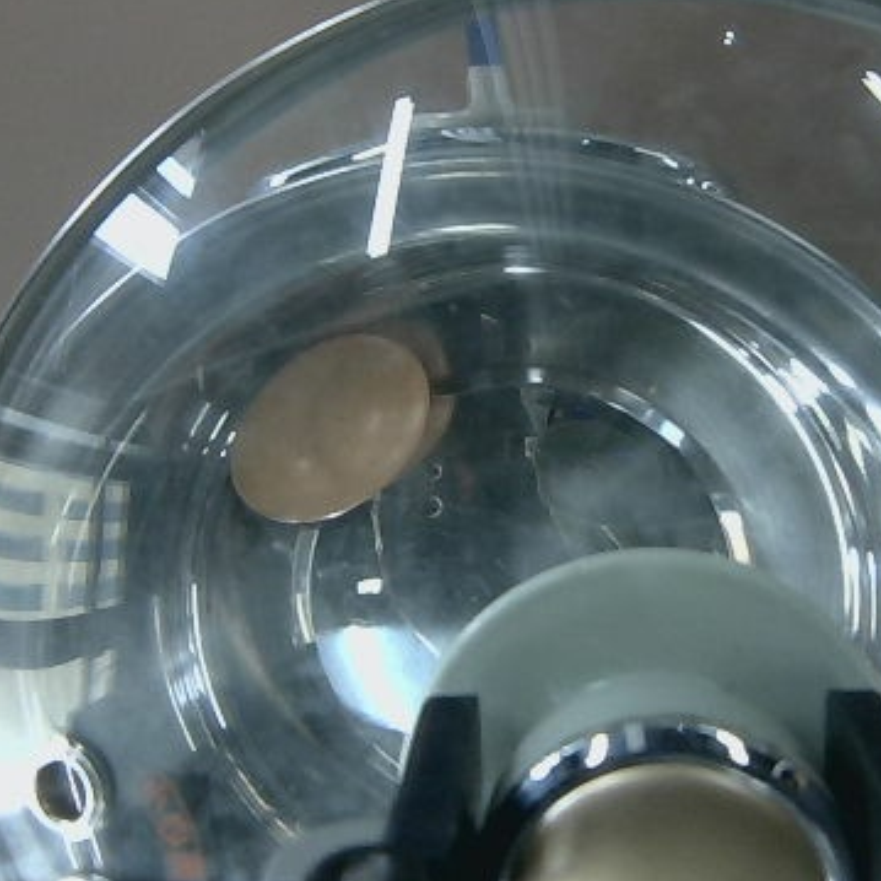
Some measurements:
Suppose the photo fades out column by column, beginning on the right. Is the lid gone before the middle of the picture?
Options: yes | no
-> yes
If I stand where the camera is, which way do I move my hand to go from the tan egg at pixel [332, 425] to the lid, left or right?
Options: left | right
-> right
